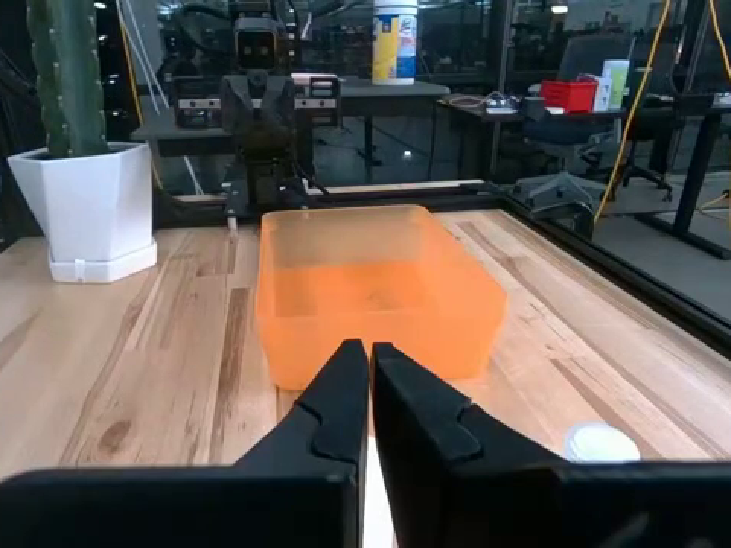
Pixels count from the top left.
### Find the gripper displacement, left-right and up-down in the camera view, that aligns it with the round white cap at (597,443). Measure in cm.
right by 12.0 centimeters, then down by 10.2 centimeters

### How far does the TCP still need to travel forward to reach the level of the round white cap at (597,443)? Measure in cm.
9.5 centimeters

